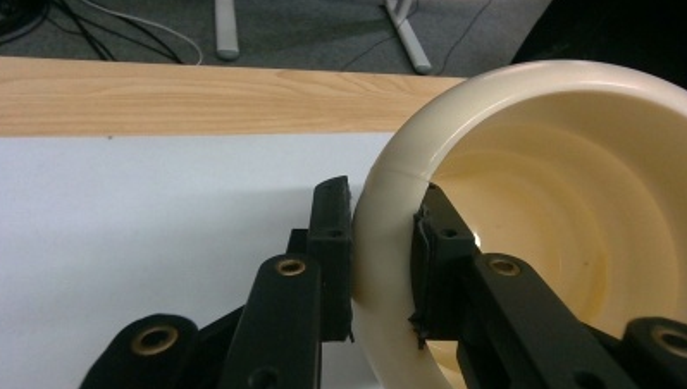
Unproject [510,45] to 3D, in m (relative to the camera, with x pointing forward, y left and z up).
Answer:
(1.871, -0.834, 0.745)

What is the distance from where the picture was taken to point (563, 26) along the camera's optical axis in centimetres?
117.2

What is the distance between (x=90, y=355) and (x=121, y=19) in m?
1.463

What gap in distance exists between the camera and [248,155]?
23.8cm

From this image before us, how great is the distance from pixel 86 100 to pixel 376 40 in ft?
4.919

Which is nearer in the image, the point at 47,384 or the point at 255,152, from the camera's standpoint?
the point at 47,384

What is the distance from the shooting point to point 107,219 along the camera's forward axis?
19.1 centimetres

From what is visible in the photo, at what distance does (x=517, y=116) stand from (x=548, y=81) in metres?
0.018

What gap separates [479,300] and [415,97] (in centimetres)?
30.6

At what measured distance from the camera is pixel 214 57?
1.280 metres

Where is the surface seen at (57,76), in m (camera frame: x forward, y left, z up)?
(0.262, 0.204, 0.084)

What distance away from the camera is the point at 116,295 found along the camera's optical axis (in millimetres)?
171

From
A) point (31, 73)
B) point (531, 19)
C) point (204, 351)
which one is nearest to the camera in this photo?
point (204, 351)

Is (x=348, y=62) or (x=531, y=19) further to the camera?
(x=531, y=19)

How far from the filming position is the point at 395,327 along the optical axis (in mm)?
86

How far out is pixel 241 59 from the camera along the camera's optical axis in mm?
1314

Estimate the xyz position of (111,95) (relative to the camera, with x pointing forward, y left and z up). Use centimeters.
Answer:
(26.4, 16.6, 7.1)

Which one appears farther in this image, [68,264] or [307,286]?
[68,264]

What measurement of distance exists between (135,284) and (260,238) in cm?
6.5

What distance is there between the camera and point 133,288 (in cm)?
17.4

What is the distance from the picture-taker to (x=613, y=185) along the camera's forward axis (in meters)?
0.124

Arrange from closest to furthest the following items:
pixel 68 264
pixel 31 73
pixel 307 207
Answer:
pixel 68 264 < pixel 307 207 < pixel 31 73

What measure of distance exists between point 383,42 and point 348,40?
0.523 ft
